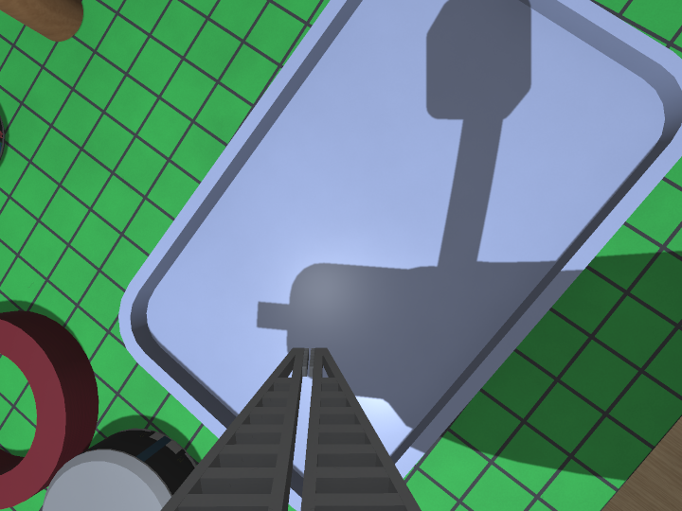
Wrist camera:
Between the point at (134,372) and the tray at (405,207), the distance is 192 mm.
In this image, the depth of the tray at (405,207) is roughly 212 mm.
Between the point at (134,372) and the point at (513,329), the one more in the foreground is the point at (513,329).
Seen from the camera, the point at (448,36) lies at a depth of 209 mm.
